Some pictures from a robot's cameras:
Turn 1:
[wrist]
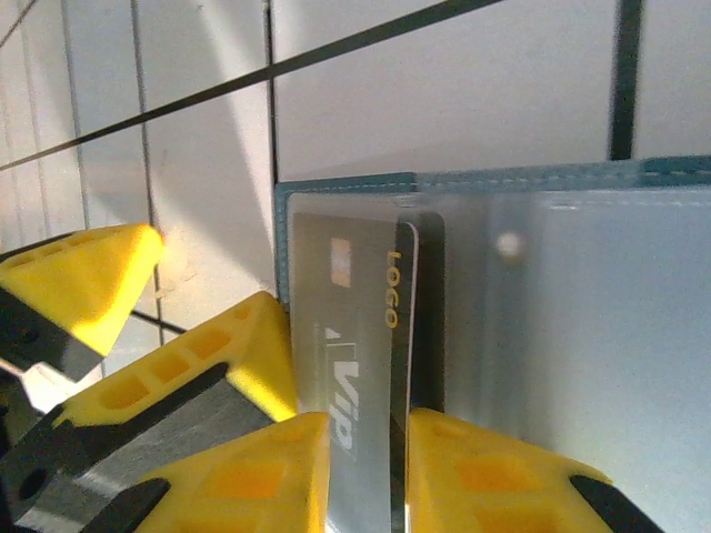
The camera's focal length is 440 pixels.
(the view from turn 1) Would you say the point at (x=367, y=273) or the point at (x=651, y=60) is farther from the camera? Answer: the point at (x=367, y=273)
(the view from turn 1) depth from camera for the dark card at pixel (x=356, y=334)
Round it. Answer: 0.10 m
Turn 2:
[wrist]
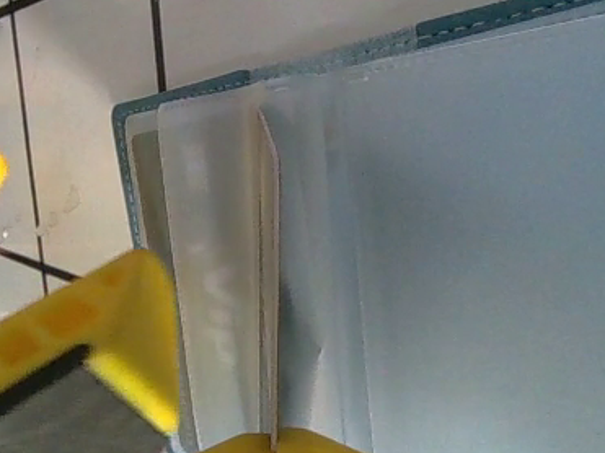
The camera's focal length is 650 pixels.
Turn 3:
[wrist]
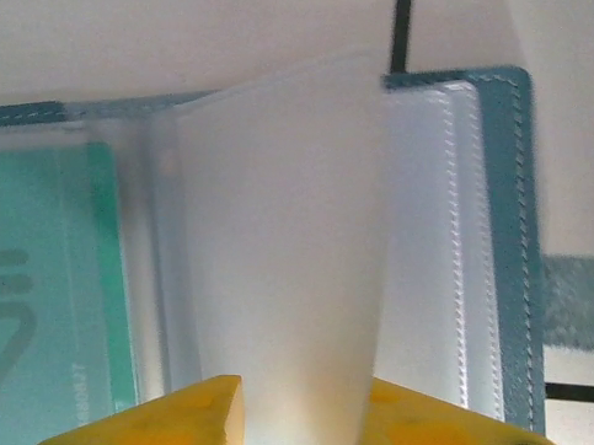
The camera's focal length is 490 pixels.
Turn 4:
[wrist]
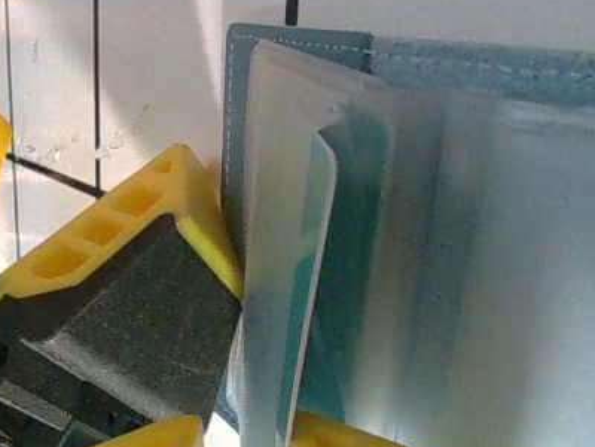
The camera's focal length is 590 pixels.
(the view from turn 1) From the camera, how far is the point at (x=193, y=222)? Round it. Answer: 0.19 m
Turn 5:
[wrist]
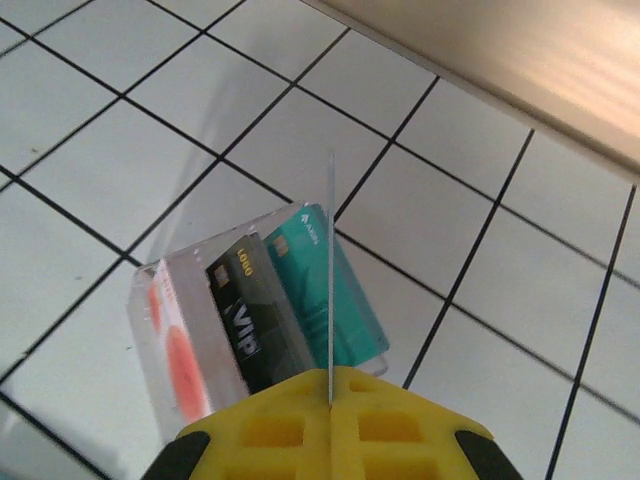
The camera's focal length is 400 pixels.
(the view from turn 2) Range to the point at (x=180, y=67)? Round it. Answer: 0.16 m
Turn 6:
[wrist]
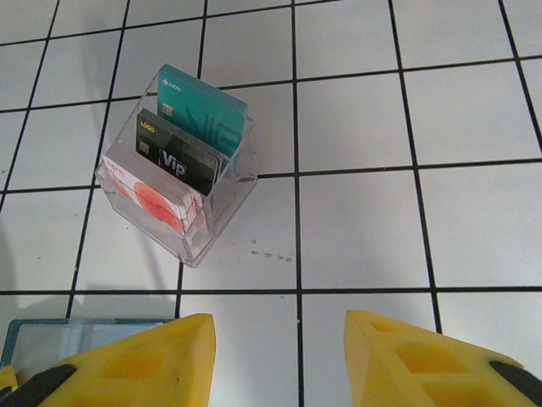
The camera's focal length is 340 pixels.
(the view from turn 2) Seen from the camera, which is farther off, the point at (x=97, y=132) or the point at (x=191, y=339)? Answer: the point at (x=97, y=132)
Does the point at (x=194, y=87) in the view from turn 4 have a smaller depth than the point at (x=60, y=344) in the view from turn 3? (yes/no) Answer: no
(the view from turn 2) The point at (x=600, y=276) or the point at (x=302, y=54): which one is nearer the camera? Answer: the point at (x=600, y=276)
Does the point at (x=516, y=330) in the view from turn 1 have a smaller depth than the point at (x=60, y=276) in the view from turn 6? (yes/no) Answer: yes
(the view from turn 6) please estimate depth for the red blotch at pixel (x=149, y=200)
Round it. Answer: 0.26 m
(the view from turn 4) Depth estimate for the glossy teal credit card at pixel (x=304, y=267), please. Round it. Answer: 0.09 m
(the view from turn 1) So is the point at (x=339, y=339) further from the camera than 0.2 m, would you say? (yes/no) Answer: no
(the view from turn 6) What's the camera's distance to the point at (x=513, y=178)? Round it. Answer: 0.26 m
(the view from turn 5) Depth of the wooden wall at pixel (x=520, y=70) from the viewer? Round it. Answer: 0.36 m
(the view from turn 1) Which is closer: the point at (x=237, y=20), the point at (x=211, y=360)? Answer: the point at (x=211, y=360)
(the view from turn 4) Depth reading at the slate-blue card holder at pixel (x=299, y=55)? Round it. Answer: 0.12 m
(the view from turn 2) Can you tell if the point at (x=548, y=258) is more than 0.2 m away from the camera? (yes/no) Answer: no
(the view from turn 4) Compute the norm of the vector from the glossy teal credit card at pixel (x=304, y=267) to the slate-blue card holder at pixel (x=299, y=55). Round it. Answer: 0.05 m
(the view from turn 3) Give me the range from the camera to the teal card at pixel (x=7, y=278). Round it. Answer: 0.10 m
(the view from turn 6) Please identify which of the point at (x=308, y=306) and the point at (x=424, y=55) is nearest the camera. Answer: the point at (x=308, y=306)
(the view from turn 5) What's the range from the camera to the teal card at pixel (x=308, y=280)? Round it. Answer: 0.21 m
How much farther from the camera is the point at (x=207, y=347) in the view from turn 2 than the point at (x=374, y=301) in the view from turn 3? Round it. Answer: 0.07 m
